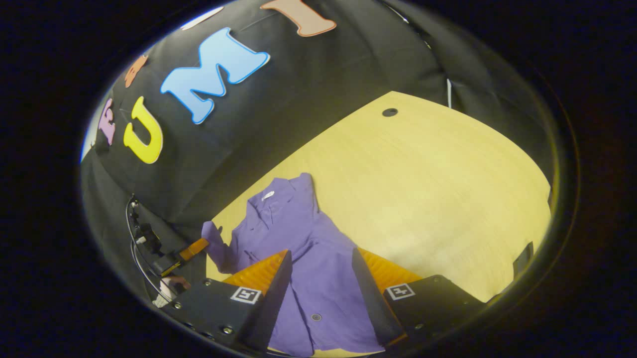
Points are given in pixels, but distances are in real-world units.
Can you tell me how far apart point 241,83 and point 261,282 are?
0.55 metres

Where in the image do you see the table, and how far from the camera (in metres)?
[428, 189], 0.246 metres

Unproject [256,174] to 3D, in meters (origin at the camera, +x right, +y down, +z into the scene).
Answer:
(-0.268, -0.040, 0.643)

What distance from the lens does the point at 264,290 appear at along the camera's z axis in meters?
0.07

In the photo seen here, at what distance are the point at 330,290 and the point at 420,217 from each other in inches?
8.42

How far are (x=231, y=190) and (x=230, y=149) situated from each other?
0.781ft

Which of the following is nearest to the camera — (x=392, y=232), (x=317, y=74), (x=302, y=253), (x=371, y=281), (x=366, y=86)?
(x=371, y=281)

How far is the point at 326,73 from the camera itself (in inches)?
16.62

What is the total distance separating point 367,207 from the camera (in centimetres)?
30.6

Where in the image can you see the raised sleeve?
(215,245)

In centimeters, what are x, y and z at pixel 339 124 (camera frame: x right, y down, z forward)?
(7.5, -25.7, 57.2)

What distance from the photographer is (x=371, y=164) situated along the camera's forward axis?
369 millimetres

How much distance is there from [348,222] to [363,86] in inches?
21.54

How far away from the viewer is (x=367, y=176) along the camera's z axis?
1.160 feet

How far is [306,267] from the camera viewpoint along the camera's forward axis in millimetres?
281

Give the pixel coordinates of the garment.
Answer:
(303, 233)

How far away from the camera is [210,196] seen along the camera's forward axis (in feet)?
2.12

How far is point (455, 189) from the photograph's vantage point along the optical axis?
21.0cm

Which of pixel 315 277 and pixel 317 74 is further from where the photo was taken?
pixel 317 74

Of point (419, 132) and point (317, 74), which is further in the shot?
point (317, 74)
